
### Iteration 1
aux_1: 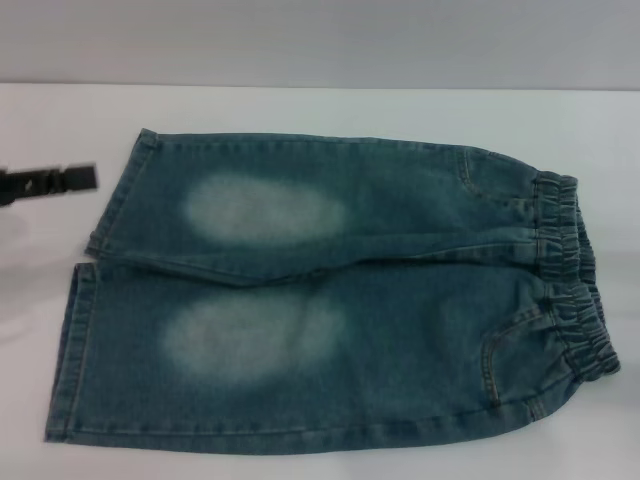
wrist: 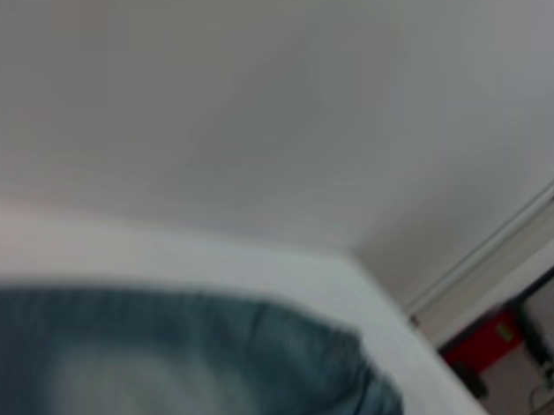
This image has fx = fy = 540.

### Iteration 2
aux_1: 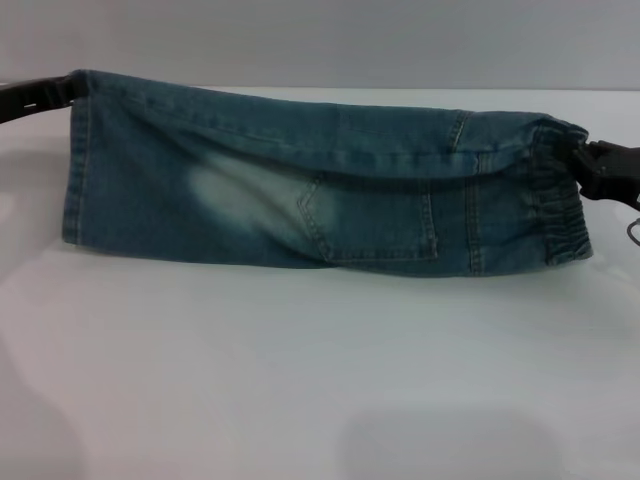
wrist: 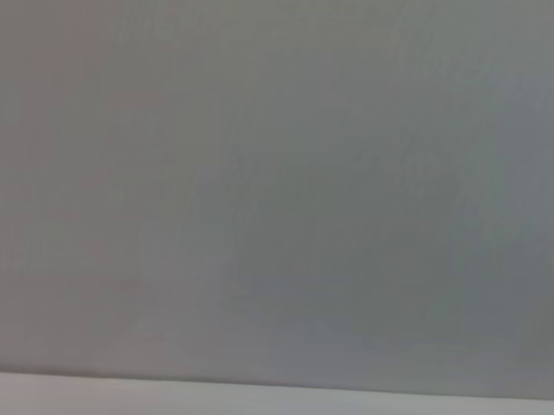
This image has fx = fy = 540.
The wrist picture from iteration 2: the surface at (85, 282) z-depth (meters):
0.306
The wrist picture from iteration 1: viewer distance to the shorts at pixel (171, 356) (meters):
0.431
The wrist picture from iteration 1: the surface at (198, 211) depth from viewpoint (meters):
0.596
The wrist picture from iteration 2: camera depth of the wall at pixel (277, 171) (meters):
0.290
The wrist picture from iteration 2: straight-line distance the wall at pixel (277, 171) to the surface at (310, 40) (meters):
0.072
